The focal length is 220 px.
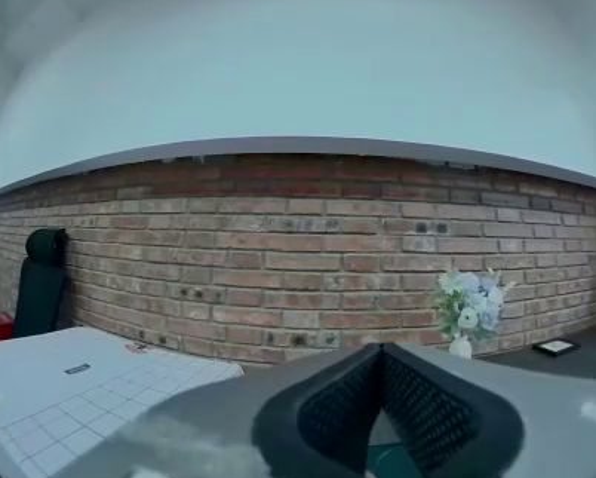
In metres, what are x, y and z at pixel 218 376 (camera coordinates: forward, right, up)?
(0.604, -0.241, -0.380)

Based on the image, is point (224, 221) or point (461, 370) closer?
point (461, 370)

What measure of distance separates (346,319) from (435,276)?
0.306m

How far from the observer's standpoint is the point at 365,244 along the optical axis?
0.652m

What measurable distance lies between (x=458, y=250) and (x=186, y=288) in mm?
910

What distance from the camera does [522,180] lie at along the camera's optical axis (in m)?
0.542

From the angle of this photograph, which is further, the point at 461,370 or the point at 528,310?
the point at 528,310

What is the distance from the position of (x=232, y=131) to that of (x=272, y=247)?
1.196 ft

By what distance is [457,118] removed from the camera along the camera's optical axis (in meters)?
0.497

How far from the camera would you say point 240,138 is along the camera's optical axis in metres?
0.638

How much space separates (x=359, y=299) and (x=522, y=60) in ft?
3.790

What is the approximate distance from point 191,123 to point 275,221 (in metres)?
0.413

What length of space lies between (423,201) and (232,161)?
0.664 m

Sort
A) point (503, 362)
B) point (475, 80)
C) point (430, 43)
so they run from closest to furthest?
point (503, 362) → point (475, 80) → point (430, 43)

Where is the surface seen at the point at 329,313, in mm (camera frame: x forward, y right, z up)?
(653, 87, -225)

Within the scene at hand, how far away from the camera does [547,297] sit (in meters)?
0.479

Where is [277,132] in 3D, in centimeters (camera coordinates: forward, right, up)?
(60.9, -6.7, 29.4)

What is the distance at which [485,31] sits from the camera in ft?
1.573

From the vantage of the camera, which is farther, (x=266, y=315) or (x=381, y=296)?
(x=266, y=315)

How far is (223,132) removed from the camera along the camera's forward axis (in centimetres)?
64.7

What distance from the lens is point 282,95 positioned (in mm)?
621

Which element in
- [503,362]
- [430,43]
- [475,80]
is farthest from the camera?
[430,43]

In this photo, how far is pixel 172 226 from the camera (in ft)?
2.638
